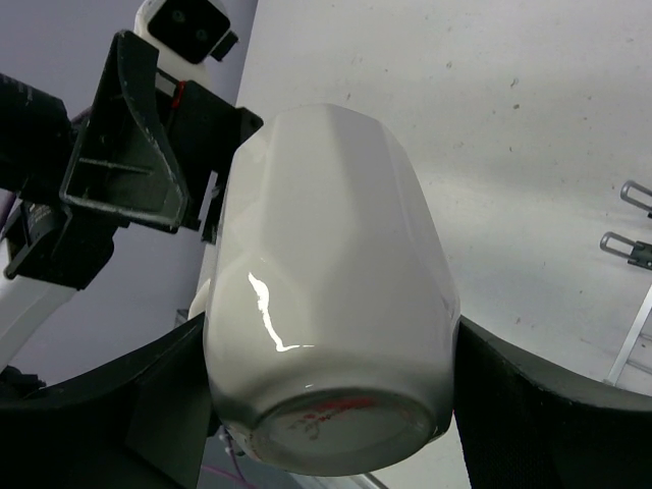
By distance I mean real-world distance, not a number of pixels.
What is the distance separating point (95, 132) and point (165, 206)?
6.8 centimetres

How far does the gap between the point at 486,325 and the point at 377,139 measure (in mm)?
361

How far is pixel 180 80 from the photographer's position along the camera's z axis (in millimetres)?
258

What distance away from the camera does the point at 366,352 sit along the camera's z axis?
89 mm

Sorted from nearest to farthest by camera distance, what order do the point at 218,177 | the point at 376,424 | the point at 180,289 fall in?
the point at 376,424 → the point at 218,177 → the point at 180,289

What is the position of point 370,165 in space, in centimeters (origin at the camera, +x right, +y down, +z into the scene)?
(1.2, -2.7, 12.9)

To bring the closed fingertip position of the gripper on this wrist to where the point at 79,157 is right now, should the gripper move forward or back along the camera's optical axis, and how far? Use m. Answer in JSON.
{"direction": "forward", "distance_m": 0.055}

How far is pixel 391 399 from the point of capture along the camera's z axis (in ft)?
0.299

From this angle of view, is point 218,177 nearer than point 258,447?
No

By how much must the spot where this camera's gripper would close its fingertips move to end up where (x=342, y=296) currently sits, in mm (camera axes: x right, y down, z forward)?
(3, -7, -56)

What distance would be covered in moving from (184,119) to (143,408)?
219 mm

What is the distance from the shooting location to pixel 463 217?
47.3cm

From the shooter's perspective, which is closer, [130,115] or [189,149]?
[130,115]

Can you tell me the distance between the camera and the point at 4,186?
0.879 feet

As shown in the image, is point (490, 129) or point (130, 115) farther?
point (490, 129)

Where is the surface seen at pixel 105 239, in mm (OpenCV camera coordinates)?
(-188, -9, 327)

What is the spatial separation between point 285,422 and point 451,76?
0.499m

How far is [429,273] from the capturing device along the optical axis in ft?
0.353

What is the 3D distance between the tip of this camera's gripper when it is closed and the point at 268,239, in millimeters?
52

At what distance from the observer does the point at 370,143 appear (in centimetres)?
14.1

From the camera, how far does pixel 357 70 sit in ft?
1.958

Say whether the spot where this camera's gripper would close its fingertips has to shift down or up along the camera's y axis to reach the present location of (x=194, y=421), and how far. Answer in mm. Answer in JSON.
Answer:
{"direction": "down", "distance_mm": 29}

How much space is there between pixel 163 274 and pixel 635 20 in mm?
861

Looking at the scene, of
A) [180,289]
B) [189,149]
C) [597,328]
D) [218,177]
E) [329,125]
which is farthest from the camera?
[180,289]

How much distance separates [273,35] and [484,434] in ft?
2.622

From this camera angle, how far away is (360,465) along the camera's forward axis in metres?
0.112

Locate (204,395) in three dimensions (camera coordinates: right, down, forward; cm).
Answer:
(-3.8, 4.2, 11.6)
